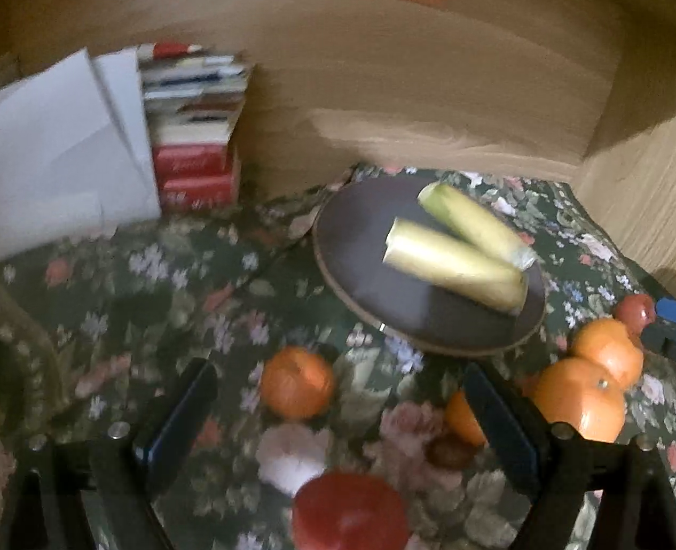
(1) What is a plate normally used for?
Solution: It is normally used for holding or serving food.
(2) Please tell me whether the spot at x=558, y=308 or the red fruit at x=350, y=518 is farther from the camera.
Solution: the spot at x=558, y=308
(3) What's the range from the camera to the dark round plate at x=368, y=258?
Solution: about 0.243 m
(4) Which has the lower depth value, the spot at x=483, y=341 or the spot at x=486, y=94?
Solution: the spot at x=483, y=341
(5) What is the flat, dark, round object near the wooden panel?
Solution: A plate.
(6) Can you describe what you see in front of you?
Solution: I see a table covered with a dark floral cloth, holding a dark plate with two pale yellow-green pieces on it, several orange and red fruits, and a stack of papers and small boxes near a wooden panel, with my gripper in the foreground.
